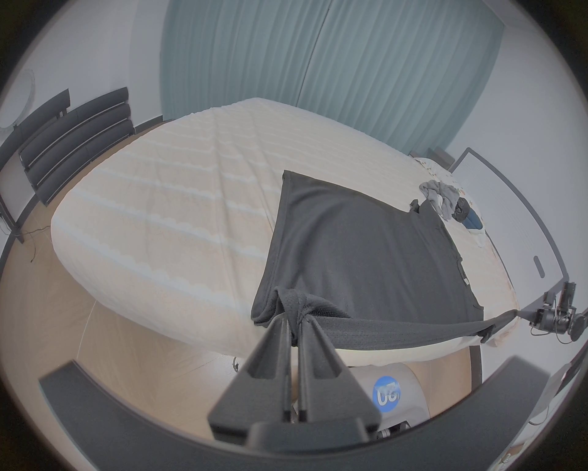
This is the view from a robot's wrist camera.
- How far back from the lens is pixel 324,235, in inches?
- 10.2 in
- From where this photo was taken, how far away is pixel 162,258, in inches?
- 6.7 in
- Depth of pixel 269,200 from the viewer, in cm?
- 28.6 cm
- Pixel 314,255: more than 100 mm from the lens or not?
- Yes
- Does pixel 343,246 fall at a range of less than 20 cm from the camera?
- No
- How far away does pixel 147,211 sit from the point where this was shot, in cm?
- 19.6 cm
